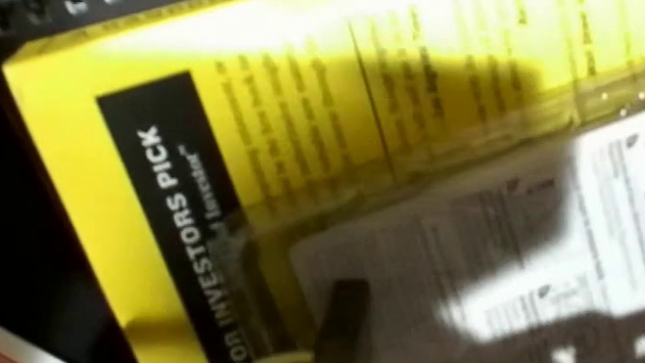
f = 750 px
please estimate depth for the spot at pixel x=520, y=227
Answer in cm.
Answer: 17.6 cm, roughly.
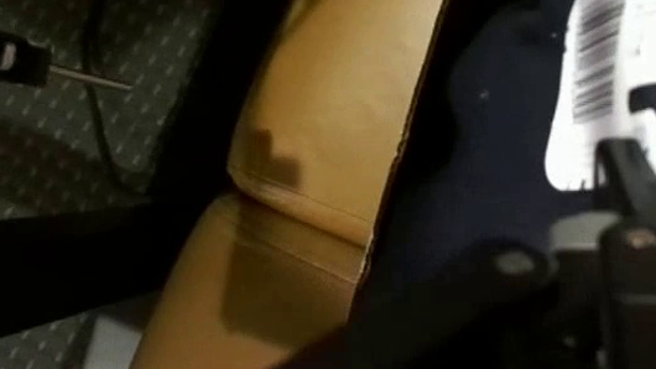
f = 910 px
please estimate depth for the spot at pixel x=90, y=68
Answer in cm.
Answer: 121.8 cm, roughly.
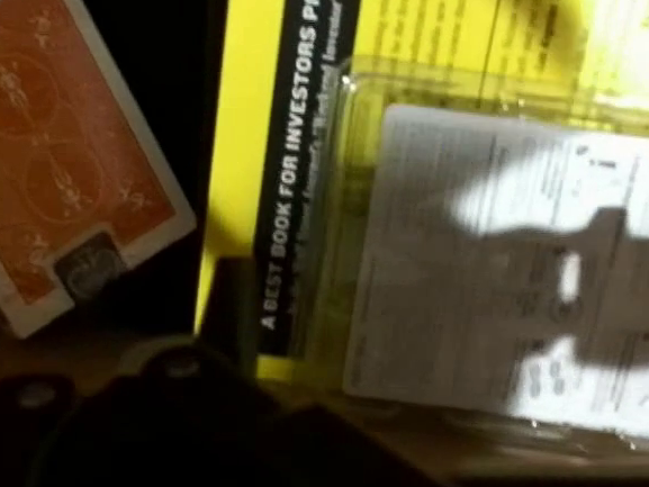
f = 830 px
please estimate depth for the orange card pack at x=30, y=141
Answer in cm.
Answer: 25.1 cm, roughly.
